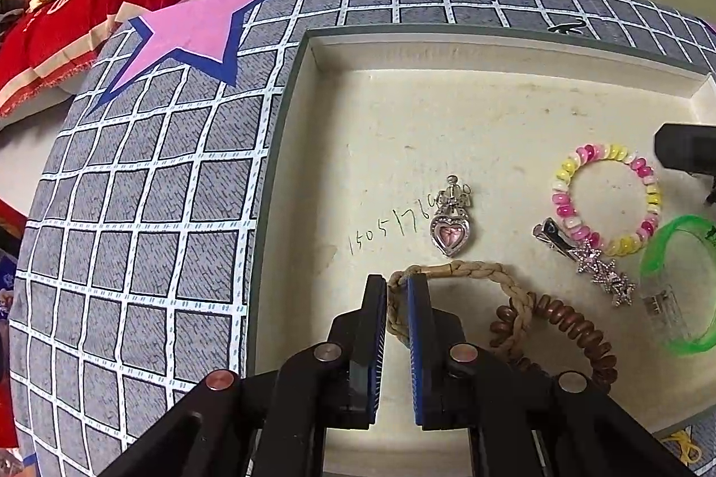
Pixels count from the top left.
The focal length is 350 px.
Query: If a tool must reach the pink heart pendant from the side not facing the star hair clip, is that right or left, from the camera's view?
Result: left
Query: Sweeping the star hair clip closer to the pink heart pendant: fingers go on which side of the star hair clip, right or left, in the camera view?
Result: right
